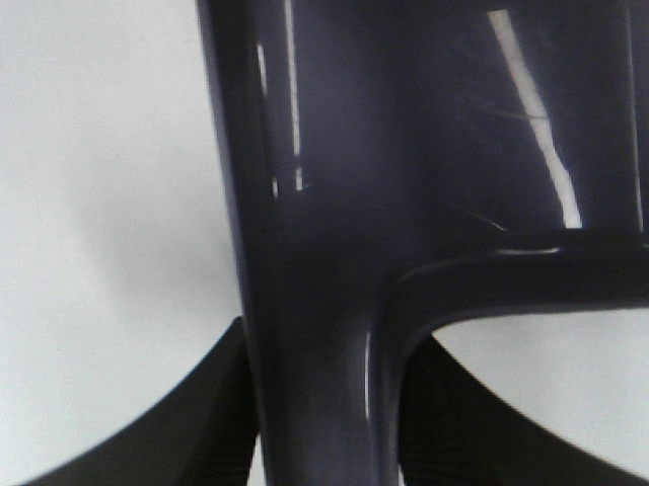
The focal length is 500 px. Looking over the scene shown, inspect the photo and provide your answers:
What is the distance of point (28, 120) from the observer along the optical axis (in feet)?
0.43

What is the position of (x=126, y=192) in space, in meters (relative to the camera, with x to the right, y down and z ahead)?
(-0.053, -0.008, 0.135)

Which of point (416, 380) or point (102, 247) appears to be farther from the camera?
point (102, 247)

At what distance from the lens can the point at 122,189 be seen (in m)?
0.14

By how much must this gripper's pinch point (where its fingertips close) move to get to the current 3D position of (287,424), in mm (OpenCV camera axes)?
(-8, 17, 1)

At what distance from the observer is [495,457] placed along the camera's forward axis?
6.5 cm

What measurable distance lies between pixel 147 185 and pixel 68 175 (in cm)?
2.2

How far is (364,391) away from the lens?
119 millimetres

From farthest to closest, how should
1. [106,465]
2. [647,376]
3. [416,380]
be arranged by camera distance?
[647,376] > [416,380] > [106,465]

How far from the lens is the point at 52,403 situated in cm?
16.5

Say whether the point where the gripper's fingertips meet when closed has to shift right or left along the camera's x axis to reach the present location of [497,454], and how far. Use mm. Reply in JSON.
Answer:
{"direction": "right", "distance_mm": 23}

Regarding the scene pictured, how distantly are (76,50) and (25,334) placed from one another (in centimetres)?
9.0

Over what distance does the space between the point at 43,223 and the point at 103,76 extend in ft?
0.16

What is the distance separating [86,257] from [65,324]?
0.03 m

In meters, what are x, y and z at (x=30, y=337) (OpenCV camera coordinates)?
(-0.091, 0.036, 0.157)

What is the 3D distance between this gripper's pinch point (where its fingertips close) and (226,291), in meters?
0.04

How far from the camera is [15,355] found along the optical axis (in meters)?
0.16

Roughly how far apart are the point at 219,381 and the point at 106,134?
76 mm

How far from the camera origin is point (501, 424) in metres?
0.07

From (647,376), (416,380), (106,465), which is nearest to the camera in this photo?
(106,465)

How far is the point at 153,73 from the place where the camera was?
0.12 meters

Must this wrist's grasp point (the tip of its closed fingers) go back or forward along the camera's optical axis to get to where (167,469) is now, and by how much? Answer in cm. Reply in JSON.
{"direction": "back", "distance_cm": 5.8}

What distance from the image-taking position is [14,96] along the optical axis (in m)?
0.13

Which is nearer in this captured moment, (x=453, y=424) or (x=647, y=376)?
(x=453, y=424)

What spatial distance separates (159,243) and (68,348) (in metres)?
0.05

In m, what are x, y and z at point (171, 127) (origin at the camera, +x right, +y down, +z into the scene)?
(-0.038, -0.024, 0.126)

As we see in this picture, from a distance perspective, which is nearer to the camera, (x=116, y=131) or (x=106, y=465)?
(x=106, y=465)
